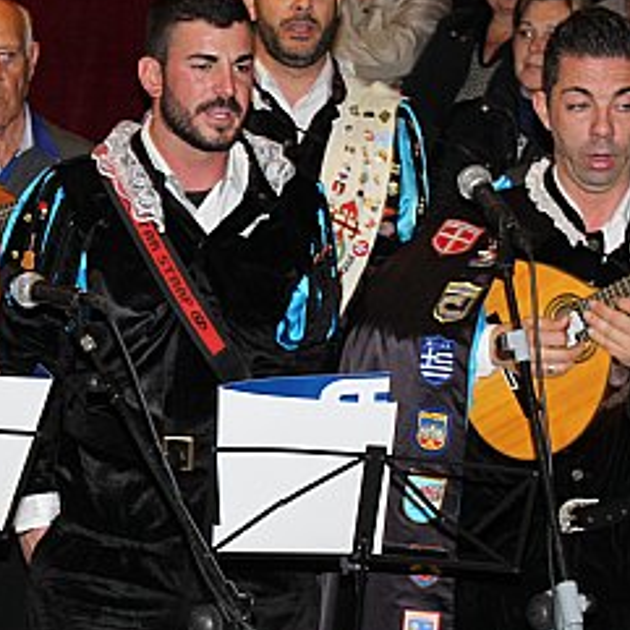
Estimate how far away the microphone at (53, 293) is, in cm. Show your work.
Opposite edges: (7, 288), (96, 295)
Real size parallel to the image plane ~ 16.1 cm
Size in the image = sqrt((96 - 7)**2 + (295 - 288)**2) = 89 px
Focal length ~ 2390 px
Distance from the camera = focal length * real size / size in the image = 2390 * 16.1 / 89 = 432.3 cm
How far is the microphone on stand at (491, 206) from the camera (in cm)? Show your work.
Opposite edges: (460, 171), (530, 250)
Real size parallel to the image plane ~ 19.6 cm
Size in the image = sqrt((530 - 460)**2 + (250 - 171)**2) = 106 px
Distance from the camera = focal length * real size / size in the image = 2390 * 19.6 / 106 = 441.9 cm
